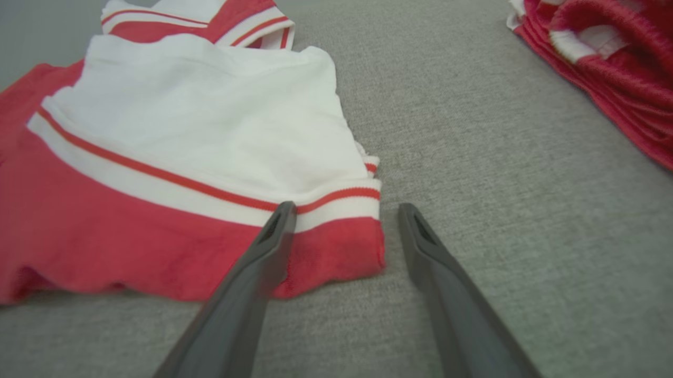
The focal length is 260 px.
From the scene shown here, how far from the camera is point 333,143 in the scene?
0.377ft

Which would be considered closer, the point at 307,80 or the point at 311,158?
the point at 311,158

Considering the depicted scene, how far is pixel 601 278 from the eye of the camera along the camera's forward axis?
76 millimetres

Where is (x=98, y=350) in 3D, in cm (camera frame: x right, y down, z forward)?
(-8.1, 5.5, 8.4)

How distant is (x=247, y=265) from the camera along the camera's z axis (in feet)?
0.243

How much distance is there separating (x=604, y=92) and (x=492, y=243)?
97mm

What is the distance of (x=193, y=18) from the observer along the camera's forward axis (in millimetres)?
193

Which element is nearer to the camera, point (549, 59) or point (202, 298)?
point (202, 298)

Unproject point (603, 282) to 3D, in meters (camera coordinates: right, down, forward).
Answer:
(0.080, 0.028, 0.075)

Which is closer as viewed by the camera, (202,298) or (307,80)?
(202,298)

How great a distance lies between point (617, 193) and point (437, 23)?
5.99 inches

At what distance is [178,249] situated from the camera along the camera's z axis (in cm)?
9.6

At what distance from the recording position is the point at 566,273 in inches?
3.09

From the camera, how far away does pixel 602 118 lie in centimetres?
11.0

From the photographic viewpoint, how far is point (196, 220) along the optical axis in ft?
0.334

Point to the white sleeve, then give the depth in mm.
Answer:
(210, 120), 127 mm

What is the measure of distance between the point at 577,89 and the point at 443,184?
91 mm
